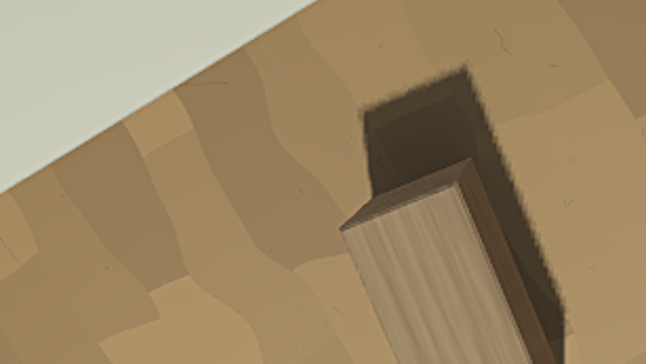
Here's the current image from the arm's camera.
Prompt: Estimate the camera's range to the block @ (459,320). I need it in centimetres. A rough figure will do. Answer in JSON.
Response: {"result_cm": 28}

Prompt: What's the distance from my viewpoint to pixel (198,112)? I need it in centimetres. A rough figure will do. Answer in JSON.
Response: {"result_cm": 35}

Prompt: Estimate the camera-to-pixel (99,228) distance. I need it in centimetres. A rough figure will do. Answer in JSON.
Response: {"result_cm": 37}

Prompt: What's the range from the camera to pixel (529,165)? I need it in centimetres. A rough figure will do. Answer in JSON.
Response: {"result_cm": 33}

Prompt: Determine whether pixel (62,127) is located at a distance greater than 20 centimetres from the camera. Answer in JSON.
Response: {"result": true}

